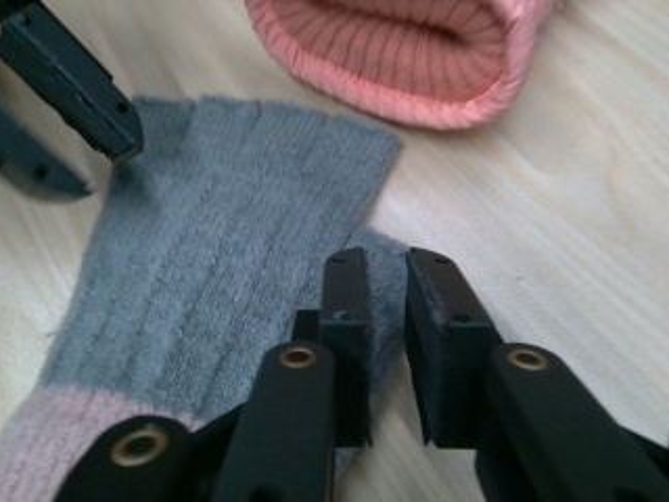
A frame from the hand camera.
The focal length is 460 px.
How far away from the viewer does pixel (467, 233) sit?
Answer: I'd say 13.6 cm.
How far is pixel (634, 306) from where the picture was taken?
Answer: 12.2 cm from the camera.
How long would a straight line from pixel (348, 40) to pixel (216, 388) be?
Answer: Roughly 10.9 cm.
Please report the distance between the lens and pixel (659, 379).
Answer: About 11.4 cm from the camera.
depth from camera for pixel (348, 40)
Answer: Close to 14.2 cm.
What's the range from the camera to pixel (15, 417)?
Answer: Estimated at 12.2 cm.
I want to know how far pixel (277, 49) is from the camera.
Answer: Estimated at 15.7 cm.
